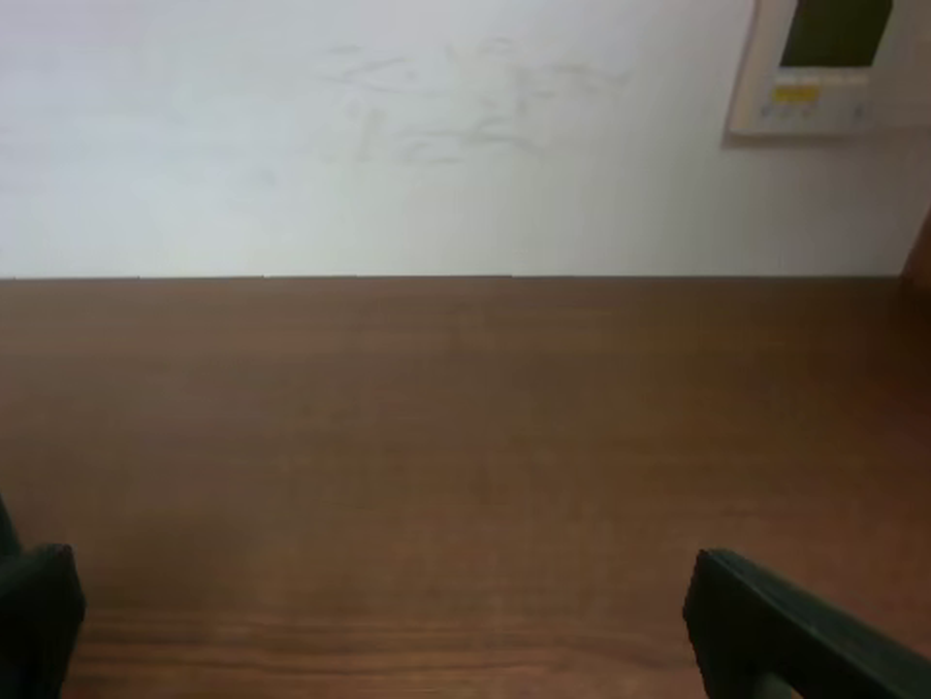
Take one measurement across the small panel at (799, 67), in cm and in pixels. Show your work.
Real span ≈ 11.2 cm
Edge pixels: (743, 67), (875, 67)
Apparent span = 875 - 743 = 132 px
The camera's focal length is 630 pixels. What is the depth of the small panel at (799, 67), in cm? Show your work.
Distance = focal length · real span / apparent span = 630 · 11.2 / 132 = 53.5 cm
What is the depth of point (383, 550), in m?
0.322
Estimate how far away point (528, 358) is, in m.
0.494
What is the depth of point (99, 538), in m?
0.328
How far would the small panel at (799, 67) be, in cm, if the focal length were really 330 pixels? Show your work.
Distance = focal length · real span / apparent span = 330 · 11.2 / 132 = 28.0 cm
